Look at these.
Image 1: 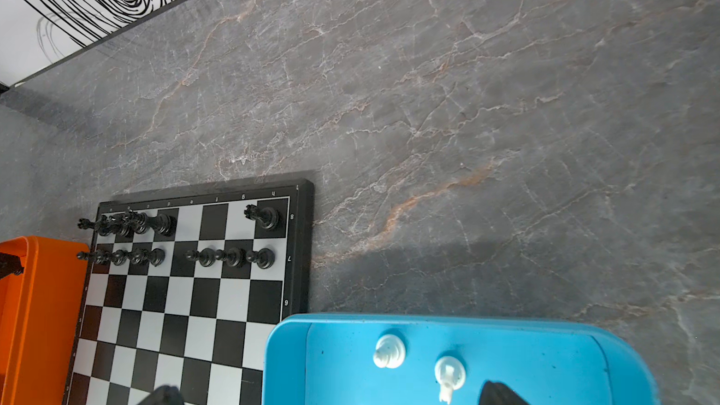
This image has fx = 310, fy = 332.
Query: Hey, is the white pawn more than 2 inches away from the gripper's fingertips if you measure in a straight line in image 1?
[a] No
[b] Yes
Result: [b]
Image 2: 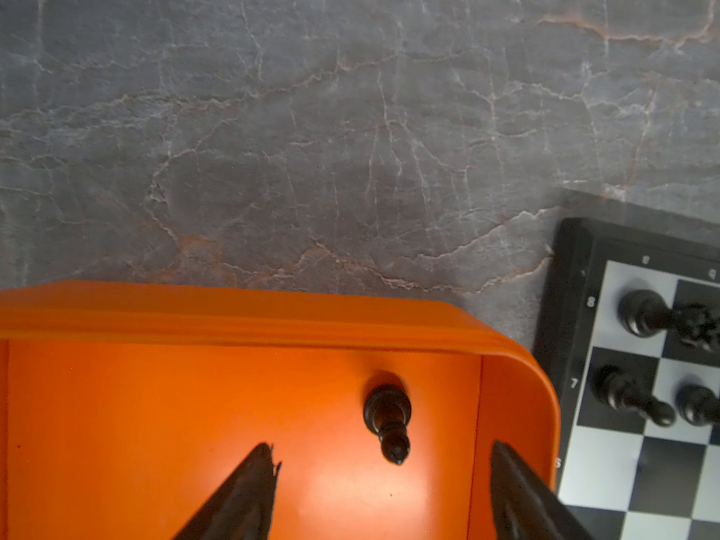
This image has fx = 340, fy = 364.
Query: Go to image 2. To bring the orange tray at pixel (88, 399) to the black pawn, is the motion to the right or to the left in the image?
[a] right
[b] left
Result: [a]
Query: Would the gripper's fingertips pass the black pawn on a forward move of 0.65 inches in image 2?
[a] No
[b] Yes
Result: [a]
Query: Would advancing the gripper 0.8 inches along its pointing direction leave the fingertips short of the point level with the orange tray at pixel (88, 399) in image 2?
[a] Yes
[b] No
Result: [a]
